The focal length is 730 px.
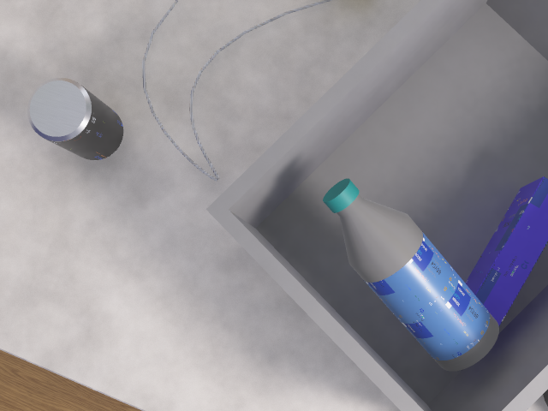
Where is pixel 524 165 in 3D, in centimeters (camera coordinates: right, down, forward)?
(28.3, -4.5, 81.2)

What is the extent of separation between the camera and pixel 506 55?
2.713 feet

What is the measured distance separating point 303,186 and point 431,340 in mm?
256

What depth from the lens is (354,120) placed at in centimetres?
76.7

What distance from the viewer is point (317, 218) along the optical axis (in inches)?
32.47

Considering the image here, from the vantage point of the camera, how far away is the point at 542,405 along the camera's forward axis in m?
0.79

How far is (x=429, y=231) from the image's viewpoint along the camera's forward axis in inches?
32.00

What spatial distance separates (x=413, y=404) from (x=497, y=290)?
18.3 cm

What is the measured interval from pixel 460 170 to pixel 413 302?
0.801ft

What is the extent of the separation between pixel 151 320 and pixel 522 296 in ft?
1.37

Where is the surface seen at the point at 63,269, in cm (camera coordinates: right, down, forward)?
(-24.2, 7.4, 84.5)

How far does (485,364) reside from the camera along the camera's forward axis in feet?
2.41

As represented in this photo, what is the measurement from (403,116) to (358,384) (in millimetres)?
306

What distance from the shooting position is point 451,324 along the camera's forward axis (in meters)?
0.63

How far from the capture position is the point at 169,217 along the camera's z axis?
841mm

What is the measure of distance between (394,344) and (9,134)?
0.51m

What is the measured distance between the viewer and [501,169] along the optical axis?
2.670 ft

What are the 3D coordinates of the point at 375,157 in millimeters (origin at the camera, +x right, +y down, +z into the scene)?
(116, -54, 827)
